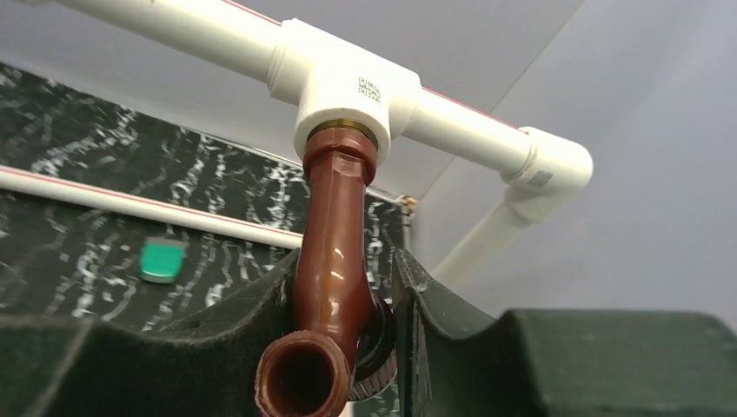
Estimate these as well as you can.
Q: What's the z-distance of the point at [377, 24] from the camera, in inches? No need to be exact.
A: 22
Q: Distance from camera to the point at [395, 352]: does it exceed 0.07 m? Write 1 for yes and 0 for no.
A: 1
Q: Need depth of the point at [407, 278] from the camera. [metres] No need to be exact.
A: 0.11
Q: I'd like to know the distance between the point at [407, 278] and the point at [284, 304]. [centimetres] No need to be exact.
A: 3
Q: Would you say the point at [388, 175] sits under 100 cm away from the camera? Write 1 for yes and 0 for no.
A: 1
